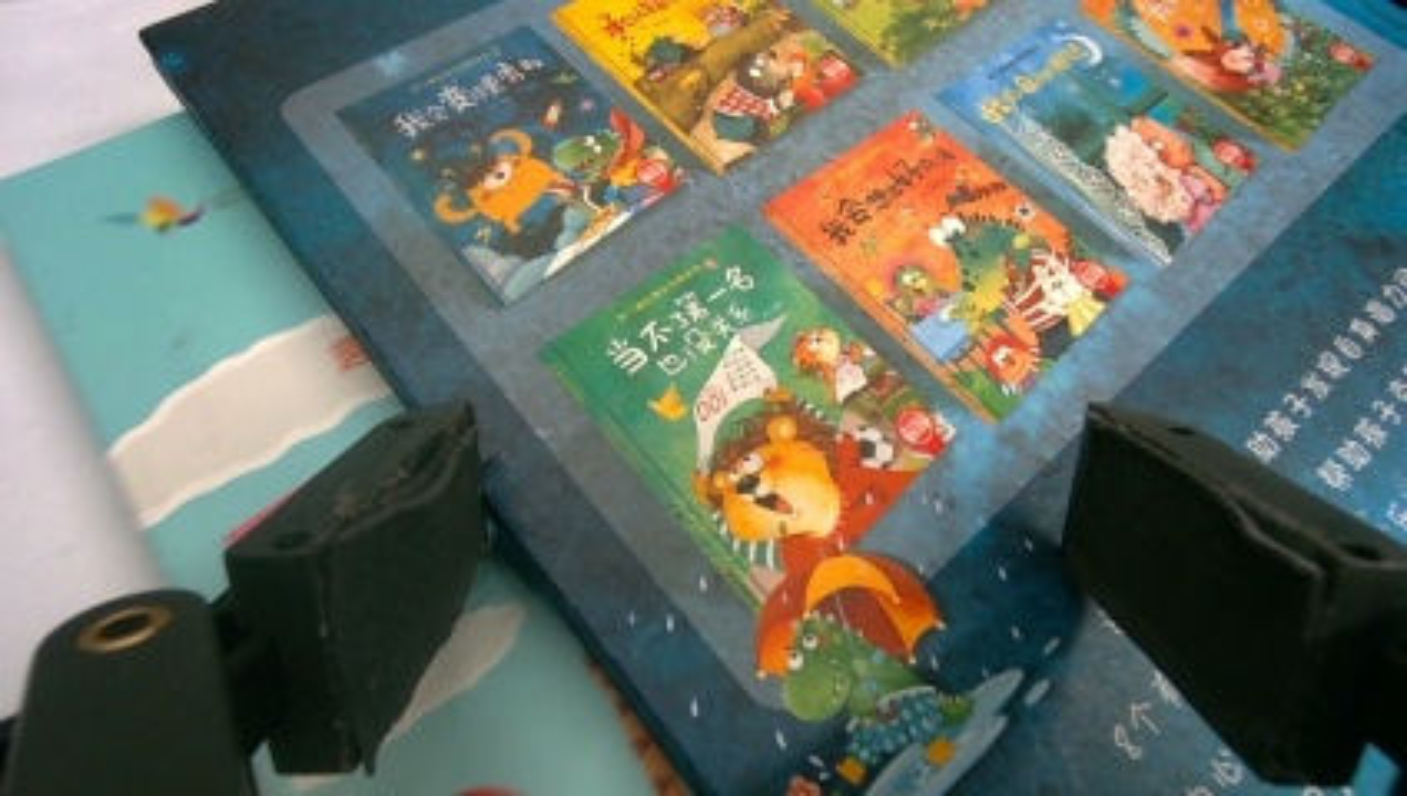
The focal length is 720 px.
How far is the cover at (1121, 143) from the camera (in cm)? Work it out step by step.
Physical span ~ 5.7 cm
Opposite edges: (1003, 52), (1213, 215)
Span in the image = sqrt((1213 - 1003)**2 + (215 - 52)**2) = 266 px
Depth = focal length * physical span / span in the image = 720 * 5.7 / 266 = 15.4 cm
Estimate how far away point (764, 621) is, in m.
0.094
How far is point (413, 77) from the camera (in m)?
0.142
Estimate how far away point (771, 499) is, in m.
0.101
